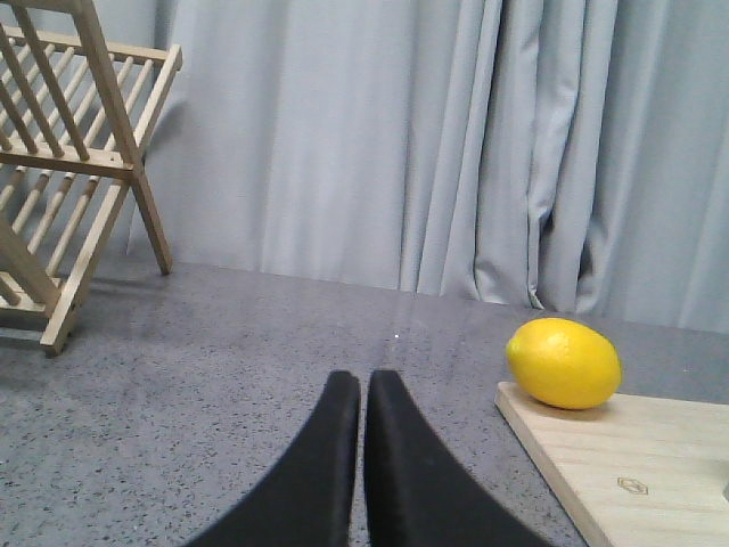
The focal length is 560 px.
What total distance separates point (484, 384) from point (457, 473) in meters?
0.440

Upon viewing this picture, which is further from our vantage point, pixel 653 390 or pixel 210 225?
pixel 210 225

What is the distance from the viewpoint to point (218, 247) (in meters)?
0.772

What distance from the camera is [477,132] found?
733 mm

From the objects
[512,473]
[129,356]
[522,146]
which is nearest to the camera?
[512,473]

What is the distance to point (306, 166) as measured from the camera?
77.0cm

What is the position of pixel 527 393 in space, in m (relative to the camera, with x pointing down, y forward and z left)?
(0.112, 0.441, -0.127)

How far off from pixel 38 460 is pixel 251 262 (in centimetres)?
48.6

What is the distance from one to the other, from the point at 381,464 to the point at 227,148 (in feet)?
2.320

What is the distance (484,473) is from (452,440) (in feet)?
0.128

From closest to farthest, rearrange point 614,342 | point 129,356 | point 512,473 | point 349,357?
point 512,473 < point 129,356 < point 349,357 < point 614,342

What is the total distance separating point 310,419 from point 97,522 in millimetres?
234

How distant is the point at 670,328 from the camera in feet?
2.597

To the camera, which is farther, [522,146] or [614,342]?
[522,146]

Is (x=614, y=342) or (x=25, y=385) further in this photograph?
(x=614, y=342)

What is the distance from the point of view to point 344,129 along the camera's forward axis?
0.750 m

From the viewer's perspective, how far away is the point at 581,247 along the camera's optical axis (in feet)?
2.517

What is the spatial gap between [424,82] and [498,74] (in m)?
0.096

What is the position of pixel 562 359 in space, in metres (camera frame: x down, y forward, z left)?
(0.075, 0.392, -0.137)

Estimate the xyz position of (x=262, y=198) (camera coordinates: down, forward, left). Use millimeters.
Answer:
(-71, 772, 141)

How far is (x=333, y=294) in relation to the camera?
713 millimetres

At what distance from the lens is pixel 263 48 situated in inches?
28.71

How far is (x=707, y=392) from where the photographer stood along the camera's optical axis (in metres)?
0.562
